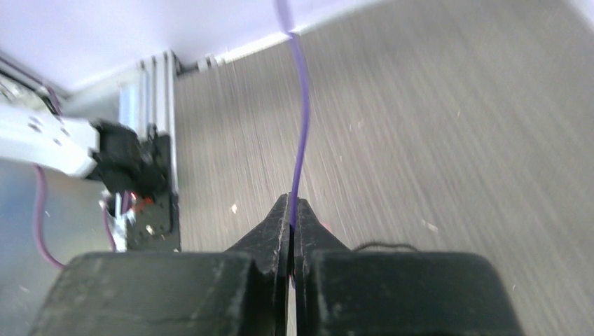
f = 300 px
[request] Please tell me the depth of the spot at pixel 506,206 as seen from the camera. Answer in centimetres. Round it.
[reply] 39 centimetres
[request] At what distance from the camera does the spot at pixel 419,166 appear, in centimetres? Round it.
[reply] 44 centimetres
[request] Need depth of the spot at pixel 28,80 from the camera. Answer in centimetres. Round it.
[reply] 63 centimetres
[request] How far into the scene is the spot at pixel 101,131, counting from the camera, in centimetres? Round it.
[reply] 42 centimetres
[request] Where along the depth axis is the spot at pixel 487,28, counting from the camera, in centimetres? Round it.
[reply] 50 centimetres
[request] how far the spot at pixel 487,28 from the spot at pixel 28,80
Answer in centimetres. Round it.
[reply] 90 centimetres
